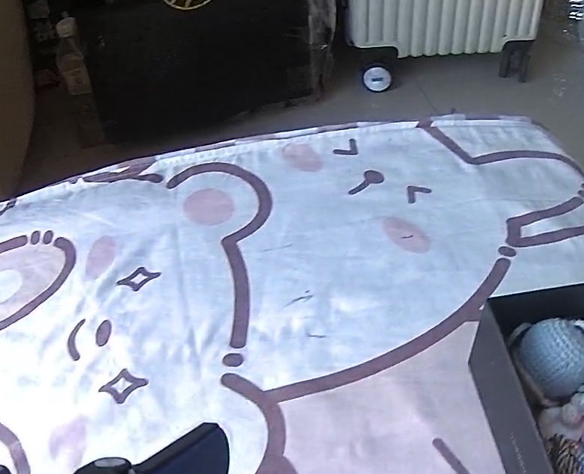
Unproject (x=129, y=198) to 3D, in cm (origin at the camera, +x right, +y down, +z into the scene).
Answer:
(-15.6, -3.8, 51.6)

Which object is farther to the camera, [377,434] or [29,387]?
[29,387]

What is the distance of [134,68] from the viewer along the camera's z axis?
0.80 meters

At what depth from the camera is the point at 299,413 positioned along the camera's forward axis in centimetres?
34.5

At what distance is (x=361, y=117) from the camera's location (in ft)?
2.96

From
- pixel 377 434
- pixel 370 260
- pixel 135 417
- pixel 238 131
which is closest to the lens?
pixel 377 434

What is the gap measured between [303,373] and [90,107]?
0.65m

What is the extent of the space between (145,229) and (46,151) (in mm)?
509

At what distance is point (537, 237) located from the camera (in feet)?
1.43

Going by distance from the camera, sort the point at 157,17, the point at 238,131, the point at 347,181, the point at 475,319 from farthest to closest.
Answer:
the point at 238,131 > the point at 157,17 > the point at 347,181 > the point at 475,319

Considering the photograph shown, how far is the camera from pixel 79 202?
51.9 centimetres

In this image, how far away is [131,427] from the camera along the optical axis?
1.144 ft

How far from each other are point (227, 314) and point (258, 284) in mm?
36

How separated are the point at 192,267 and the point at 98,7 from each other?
54.1 centimetres

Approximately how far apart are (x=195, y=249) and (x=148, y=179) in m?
0.11

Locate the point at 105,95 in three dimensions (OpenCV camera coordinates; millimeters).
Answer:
(-294, -221, 816)

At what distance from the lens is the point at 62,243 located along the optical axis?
489mm

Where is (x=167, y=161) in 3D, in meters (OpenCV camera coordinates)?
(-0.125, -0.076, 0.541)

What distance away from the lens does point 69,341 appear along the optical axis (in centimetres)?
40.9

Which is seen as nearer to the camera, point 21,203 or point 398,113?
point 21,203

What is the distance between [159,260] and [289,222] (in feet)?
0.38

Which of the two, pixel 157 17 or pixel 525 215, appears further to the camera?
pixel 157 17

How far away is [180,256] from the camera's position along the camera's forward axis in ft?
1.51
